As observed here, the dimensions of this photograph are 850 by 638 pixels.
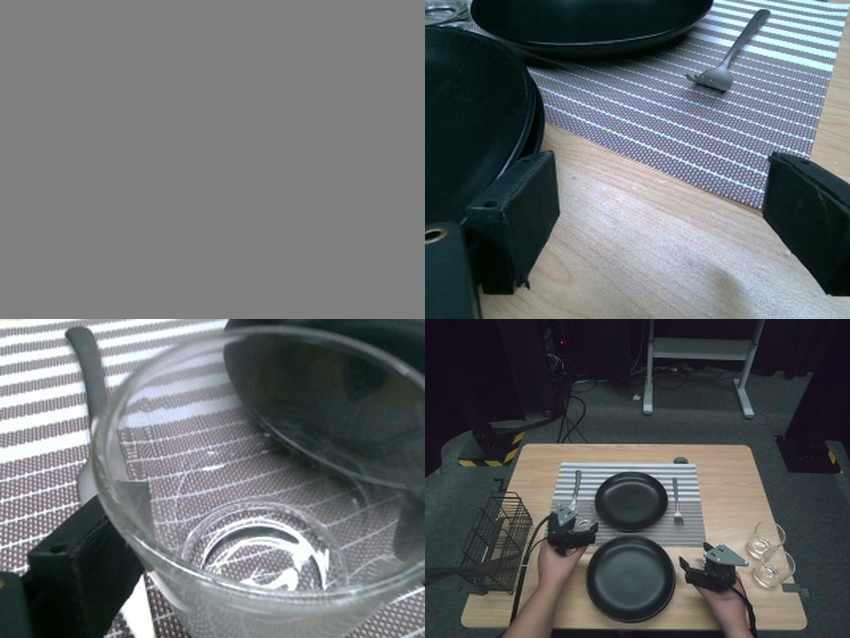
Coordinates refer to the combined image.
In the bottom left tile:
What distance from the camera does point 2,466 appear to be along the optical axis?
17.8 cm

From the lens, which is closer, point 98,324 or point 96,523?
point 96,523

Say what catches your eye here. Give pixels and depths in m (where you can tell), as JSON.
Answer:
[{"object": "glass", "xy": [286, 501]}, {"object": "striped mat", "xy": [18, 430], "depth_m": 0.193}]

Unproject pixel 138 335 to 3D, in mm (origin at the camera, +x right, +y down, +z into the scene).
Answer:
(-52, -102, 251)

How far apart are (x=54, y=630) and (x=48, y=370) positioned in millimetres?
199

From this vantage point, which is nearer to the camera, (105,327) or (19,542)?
(19,542)

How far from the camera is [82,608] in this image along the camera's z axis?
0.232 ft

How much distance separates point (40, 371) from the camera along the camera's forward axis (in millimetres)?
227

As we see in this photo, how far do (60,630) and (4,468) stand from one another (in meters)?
0.131

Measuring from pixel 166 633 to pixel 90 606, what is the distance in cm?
5.9

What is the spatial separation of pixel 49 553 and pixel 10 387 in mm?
187

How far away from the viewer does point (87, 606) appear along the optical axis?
0.236ft

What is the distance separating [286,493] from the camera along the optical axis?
139 mm

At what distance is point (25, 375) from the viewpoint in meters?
0.226

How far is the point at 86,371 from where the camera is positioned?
0.221 m

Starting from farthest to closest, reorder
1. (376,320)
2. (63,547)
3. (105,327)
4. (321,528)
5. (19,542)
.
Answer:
1. (105,327)
2. (376,320)
3. (19,542)
4. (321,528)
5. (63,547)

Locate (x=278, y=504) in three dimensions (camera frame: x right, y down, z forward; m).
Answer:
(0.027, 0.011, 0.139)

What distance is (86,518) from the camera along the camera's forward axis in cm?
8.0
